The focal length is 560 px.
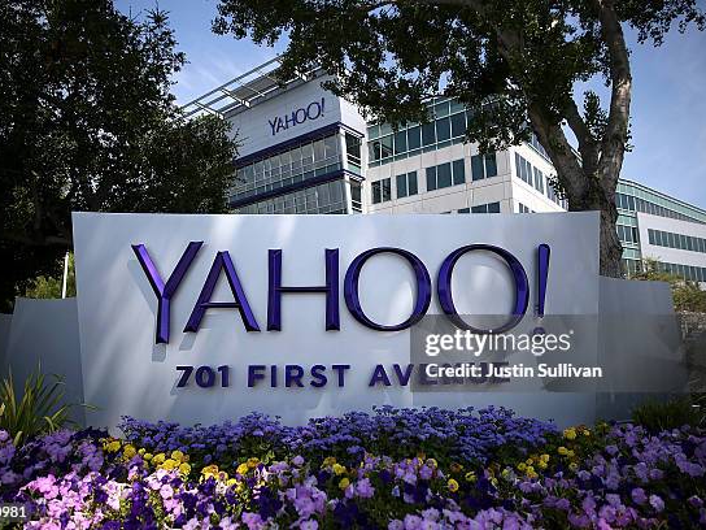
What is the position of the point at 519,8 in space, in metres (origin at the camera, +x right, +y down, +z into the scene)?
(2.92, -4.50, 9.95)

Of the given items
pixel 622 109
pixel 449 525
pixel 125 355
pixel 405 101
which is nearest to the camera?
pixel 449 525

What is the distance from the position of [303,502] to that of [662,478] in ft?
7.79

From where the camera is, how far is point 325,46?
1260 centimetres

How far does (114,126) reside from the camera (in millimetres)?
12268

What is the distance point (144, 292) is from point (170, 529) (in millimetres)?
3561

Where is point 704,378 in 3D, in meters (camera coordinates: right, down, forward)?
(4.80, 1.55, 7.82)

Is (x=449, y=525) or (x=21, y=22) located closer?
(x=449, y=525)

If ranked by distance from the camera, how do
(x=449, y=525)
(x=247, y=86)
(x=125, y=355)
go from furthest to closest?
(x=247, y=86)
(x=125, y=355)
(x=449, y=525)

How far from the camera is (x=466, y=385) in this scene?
6.56m

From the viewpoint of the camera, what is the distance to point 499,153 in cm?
3383

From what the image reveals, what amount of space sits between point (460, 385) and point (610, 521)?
11.3 feet

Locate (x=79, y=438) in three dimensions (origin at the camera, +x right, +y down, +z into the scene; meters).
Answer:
(-2.40, 1.52, 4.88)

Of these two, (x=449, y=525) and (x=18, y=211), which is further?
(x=18, y=211)

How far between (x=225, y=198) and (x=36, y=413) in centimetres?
995

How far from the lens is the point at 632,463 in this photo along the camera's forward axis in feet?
14.0

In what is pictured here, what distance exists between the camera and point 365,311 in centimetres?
656

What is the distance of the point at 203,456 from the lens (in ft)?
15.5

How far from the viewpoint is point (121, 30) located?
12.4m

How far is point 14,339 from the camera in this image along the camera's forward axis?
825 centimetres

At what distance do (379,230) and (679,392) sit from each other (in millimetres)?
4258

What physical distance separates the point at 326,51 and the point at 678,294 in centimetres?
3515

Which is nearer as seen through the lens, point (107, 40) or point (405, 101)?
point (107, 40)
